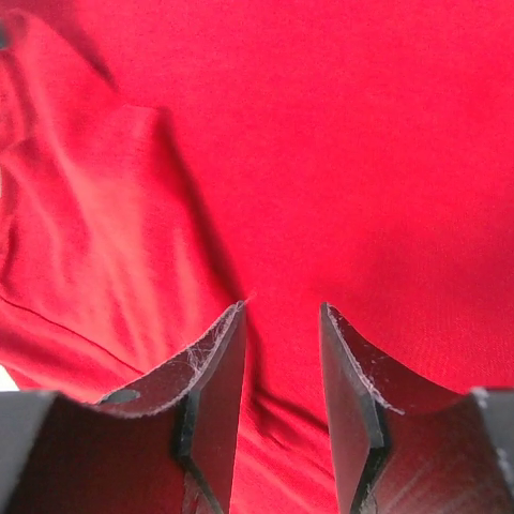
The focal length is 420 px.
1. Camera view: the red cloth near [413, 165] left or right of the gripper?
right
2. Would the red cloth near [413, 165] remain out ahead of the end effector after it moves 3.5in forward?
no
